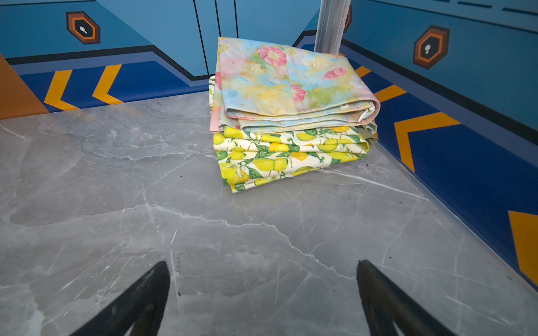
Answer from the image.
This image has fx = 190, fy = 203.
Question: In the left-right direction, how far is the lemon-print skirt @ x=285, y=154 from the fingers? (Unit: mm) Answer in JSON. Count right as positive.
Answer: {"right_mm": 24}

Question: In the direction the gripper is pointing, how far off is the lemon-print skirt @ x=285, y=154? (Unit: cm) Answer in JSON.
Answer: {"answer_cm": 13.9}

